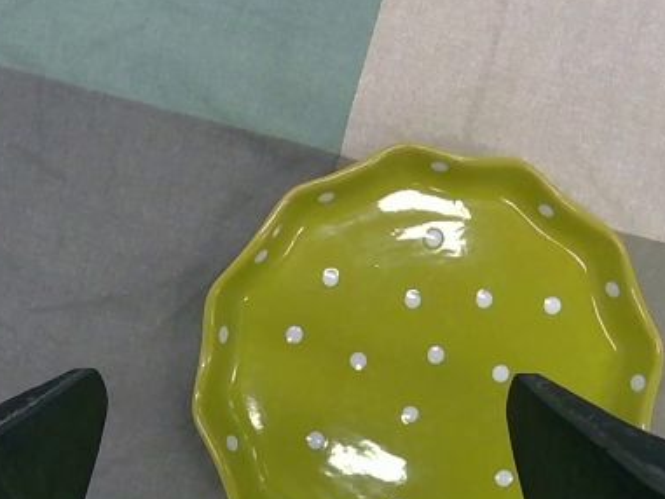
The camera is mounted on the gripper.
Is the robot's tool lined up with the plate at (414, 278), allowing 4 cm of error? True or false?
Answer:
False.
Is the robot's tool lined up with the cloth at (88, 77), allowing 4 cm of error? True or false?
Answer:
False.
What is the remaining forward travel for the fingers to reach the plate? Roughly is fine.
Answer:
11 cm.
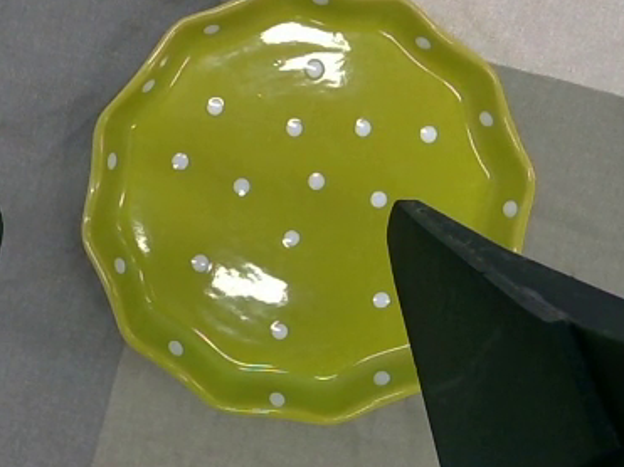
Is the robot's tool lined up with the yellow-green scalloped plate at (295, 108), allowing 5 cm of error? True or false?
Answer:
False.
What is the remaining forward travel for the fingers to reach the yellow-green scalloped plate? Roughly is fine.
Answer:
11 cm.
